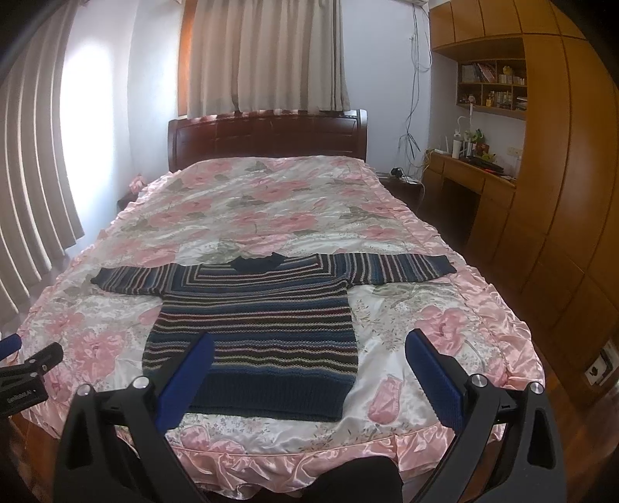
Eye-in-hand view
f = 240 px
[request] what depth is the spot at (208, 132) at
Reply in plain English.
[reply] The depth of the spot at (208, 132) is 68 in.
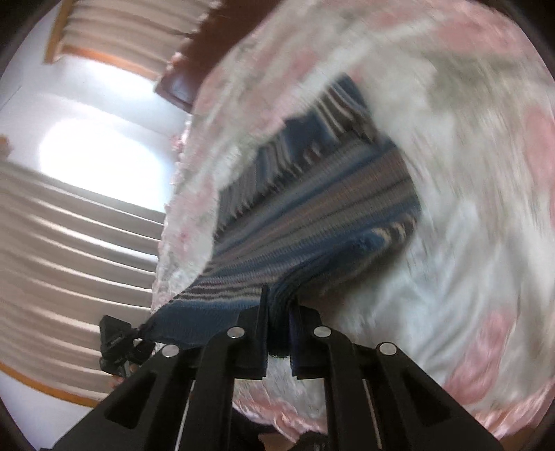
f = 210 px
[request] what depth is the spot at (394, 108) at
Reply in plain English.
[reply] The depth of the spot at (394, 108) is 9 in.
